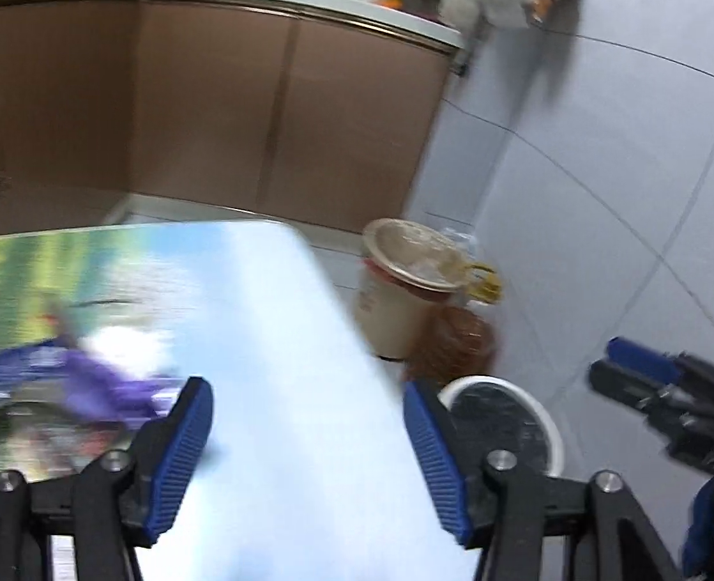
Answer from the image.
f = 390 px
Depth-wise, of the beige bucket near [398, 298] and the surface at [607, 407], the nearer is the surface at [607, 407].
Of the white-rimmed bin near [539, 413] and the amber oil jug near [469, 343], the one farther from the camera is the amber oil jug.
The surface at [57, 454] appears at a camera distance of 6.7in.
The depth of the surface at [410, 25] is 34.4in.
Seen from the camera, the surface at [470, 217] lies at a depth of 42.5in.
